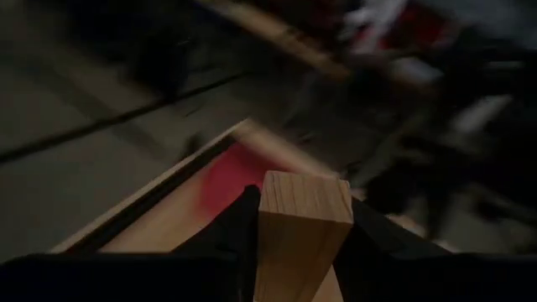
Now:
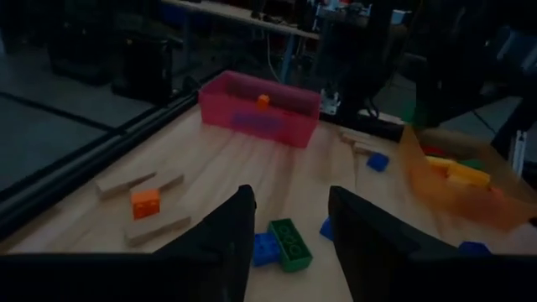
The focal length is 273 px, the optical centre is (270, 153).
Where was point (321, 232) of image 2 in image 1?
out of view
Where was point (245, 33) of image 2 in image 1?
[270, 46]
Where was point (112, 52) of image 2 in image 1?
[130, 35]
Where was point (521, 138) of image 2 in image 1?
out of view
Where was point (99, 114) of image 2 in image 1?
[99, 96]
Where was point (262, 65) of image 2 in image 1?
[279, 81]
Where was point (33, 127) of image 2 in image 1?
[25, 96]
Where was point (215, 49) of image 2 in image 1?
[236, 52]
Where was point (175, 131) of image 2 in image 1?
[159, 221]
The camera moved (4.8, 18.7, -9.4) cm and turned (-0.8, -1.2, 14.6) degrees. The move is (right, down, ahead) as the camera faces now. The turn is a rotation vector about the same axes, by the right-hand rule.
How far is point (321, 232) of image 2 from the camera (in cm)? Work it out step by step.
Same point in image 1: out of view, so can't triangulate
Estimated depth ≈ 38.2 cm
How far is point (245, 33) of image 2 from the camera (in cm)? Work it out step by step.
Same point in image 1: (270, 46)
Lens distortion: small
With the camera's turn undone = (270, 46) rotated by (0.8, 1.2, -14.6) degrees = (248, 44)
Parallax in y = 44 - 33 = 11 px
Pixels from centre = 44 - 153 = -109 px
Depth = (focal length × move down - pixels from centre × move ahead) / parallax = (273 × 18.7 - (-109) × (-9.4)) / 11 = (5105.1 - 1024.6) / 11 = 4080.5 / 11 = 371.0 cm
